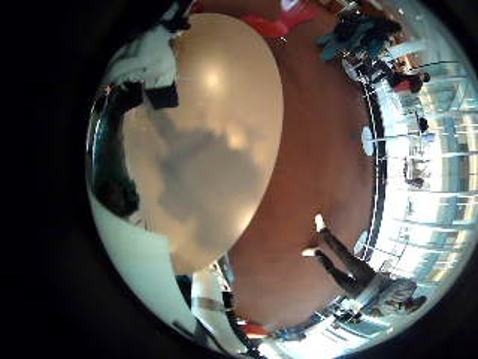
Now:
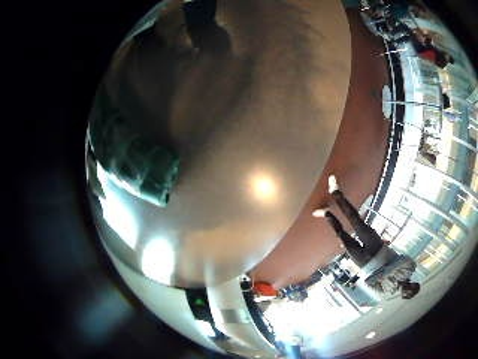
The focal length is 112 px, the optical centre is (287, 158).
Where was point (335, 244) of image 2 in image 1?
[332, 285]
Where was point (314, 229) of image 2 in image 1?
[306, 271]
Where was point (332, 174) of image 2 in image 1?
[318, 213]
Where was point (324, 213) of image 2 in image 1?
[314, 252]
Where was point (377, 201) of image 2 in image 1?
[372, 236]
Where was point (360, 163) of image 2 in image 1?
[347, 202]
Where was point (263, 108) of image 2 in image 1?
[240, 170]
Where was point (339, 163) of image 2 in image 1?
[325, 203]
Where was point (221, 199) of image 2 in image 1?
[225, 196]
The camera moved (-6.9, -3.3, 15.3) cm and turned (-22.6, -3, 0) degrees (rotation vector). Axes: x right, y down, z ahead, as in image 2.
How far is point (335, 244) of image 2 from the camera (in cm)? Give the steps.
Match in image 1: (332, 285)
Lens distortion: too large to triangulate
Depth ≈ 210.9 cm
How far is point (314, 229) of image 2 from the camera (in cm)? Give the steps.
Match in image 1: (306, 271)
Lens distortion: too large to triangulate
Depth ≈ 147.4 cm
